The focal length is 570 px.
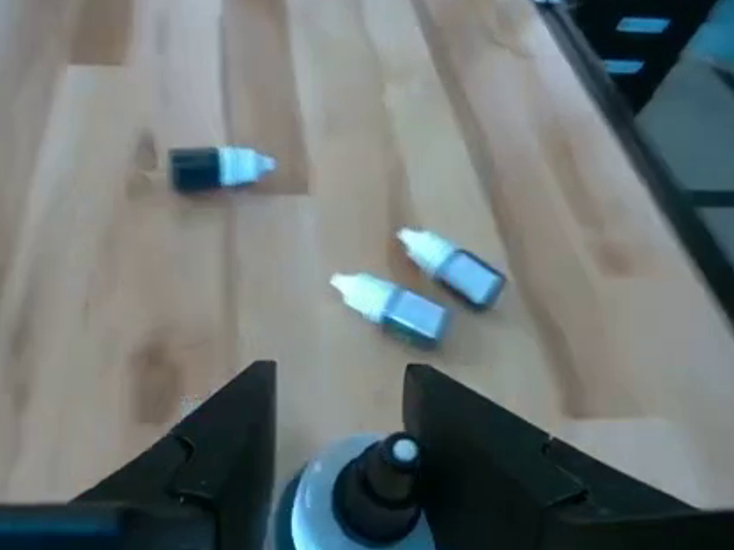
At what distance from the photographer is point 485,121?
35.1 centimetres

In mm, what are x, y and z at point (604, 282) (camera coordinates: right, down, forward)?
(111, 4, 285)

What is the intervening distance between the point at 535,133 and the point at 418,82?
3.03 inches

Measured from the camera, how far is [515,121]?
1.170 feet

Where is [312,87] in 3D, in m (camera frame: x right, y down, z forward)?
(-0.034, -0.111, 0.342)

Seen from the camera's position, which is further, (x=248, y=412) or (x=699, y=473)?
(x=699, y=473)

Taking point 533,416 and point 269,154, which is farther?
point 269,154

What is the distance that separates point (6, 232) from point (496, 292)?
0.217m

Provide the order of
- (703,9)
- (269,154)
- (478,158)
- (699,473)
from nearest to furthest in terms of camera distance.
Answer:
(699,473) < (269,154) < (478,158) < (703,9)

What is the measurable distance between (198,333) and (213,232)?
0.055 metres

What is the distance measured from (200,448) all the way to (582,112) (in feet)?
1.194

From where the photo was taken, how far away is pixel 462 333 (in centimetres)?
25.0

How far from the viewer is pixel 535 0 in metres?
0.462

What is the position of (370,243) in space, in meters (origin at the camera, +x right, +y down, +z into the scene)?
(0.001, -0.015, 0.273)

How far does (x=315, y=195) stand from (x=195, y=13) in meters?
0.183

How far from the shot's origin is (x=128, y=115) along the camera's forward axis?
298 millimetres

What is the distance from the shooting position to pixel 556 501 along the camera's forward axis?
0.062 m

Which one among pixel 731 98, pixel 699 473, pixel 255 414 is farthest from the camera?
pixel 731 98

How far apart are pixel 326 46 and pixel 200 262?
195mm

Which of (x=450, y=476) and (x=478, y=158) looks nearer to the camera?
(x=450, y=476)

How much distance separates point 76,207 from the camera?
252 mm

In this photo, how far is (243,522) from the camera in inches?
2.68

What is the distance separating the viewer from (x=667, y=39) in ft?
2.057
